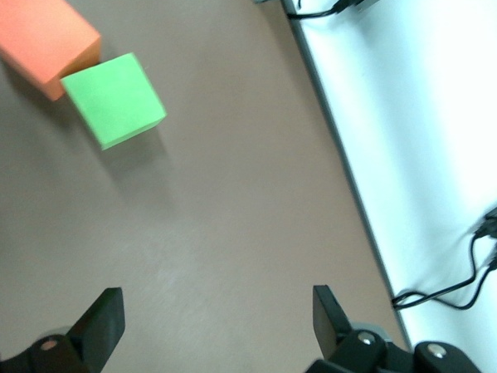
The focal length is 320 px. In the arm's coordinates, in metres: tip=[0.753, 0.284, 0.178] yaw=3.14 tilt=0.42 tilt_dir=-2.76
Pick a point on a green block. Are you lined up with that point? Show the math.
Green block: at (114, 95)
Going straight down, the gripper lands at: (161, 240)
Gap right in the picture ≈ -0.047 m
Gap up in the picture ≈ 0.130 m
Picture right, in the arm's axes = (cos(yaw), sin(yaw)) = (cos(3.14), sin(3.14)) = (-1.000, 0.002)
Picture up, in the arm's axes = (-sin(yaw), cos(yaw)) = (-0.002, -1.000)
Move = gap right × picture right + gap up × picture up = -0.047 × (-1.000, 0.002) + 0.130 × (-0.002, -1.000) = (0.047, -0.130) m
New position = tip + move = (0.753, 0.284) + (0.047, -0.130) = (0.800, 0.154) m
Distance to move = √(0.047² + (-0.130)²) = 0.138 m
Lined up (within 0.02 m)? 0.138 ≥ 0.02, so no
